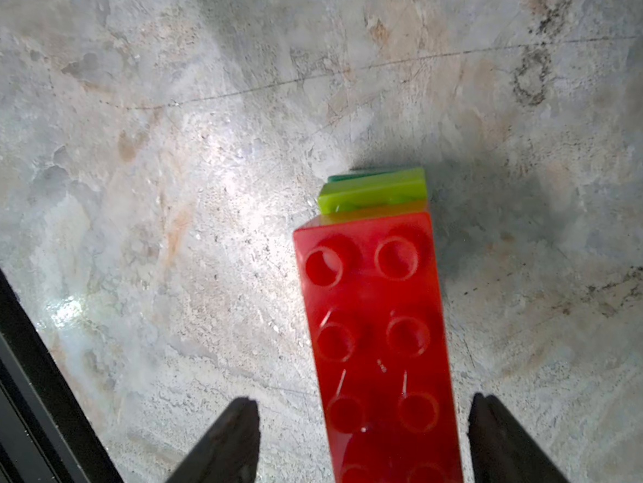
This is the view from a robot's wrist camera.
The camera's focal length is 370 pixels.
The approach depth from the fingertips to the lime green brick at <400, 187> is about 0.042m.
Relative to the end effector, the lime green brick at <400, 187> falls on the right.
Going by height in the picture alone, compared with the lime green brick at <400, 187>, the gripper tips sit lower.
